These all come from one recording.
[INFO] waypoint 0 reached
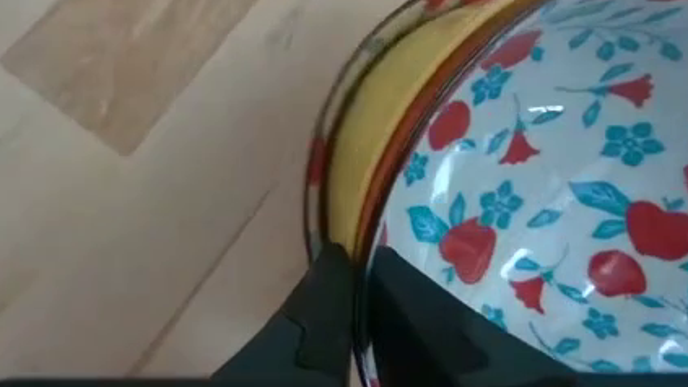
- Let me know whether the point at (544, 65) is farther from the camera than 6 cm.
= yes
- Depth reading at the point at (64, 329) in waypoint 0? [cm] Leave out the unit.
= 15.3
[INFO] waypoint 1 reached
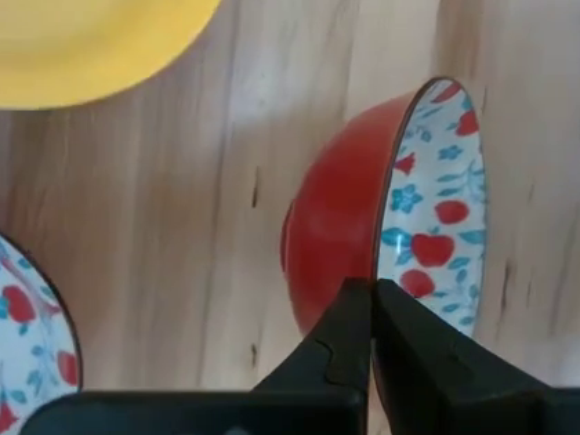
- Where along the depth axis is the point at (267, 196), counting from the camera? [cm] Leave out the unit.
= 21.1
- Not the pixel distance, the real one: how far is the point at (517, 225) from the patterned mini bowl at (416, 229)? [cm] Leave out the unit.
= 10.1
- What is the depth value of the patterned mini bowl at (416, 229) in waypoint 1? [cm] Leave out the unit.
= 20.1
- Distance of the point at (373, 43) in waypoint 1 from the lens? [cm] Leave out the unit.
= 21.6
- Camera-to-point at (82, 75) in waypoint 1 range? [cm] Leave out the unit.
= 12.9
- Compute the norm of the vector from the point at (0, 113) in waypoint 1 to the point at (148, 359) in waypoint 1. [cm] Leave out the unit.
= 11.5
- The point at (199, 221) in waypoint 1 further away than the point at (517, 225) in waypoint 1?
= no
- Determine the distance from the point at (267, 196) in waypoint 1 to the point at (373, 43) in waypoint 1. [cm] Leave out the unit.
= 9.1
